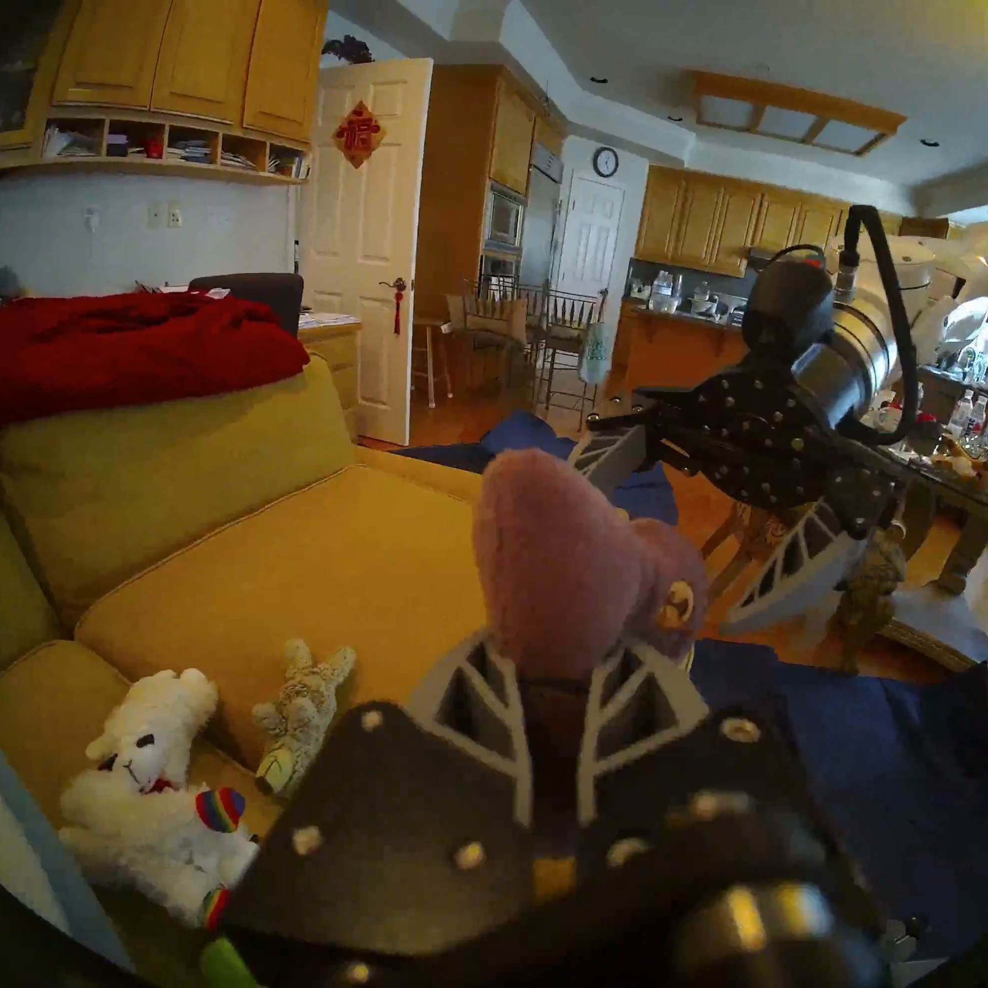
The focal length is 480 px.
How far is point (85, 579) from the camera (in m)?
0.51
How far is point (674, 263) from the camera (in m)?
4.83
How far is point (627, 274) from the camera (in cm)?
500.4
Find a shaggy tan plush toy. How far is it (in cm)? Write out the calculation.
Location: (302, 703)
Edges: (260, 784), (317, 662)
Apparent size = sqrt((317 - 260)^2 + (784 - 662)^2) = 135 px
Physical size: about 11.4 cm
Depth = focal length * physical size / apparent size = 480 * 11.4 / 135 = 40.5 cm
